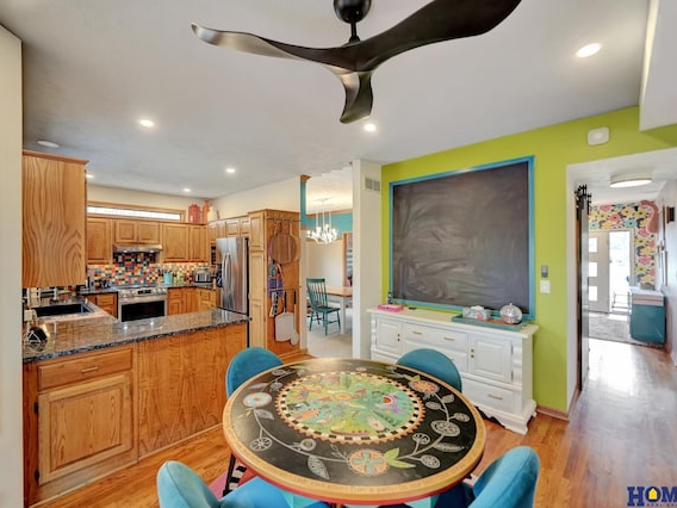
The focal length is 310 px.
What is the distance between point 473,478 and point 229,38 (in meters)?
2.95

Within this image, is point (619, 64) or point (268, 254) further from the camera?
point (268, 254)

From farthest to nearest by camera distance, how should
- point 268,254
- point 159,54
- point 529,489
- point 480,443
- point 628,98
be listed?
point 268,254
point 628,98
point 159,54
point 480,443
point 529,489

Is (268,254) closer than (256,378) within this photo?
No

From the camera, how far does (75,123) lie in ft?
8.33

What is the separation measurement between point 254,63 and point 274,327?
129 inches

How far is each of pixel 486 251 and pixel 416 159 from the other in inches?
51.7

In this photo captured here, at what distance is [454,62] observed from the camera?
72.9 inches

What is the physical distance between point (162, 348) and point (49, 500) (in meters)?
0.98

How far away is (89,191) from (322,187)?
12.8 feet

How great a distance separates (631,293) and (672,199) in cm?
165

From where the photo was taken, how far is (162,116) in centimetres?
248

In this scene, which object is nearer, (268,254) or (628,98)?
(628,98)

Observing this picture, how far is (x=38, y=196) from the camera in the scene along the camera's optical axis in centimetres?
179

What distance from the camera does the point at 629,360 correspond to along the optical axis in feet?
14.1

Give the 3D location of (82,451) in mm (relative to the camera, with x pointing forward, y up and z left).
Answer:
(1856, -1234, 1605)

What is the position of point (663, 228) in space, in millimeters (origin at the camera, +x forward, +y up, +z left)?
(4863, 381, -4768)

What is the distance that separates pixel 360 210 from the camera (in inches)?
145

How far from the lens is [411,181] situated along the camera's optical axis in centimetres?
372

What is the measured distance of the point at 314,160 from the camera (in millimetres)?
3773

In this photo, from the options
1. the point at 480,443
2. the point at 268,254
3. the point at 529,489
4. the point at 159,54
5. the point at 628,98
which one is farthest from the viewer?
the point at 268,254

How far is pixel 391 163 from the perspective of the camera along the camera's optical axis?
389 cm

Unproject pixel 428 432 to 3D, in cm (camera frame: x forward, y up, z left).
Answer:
(127, -72, -36)
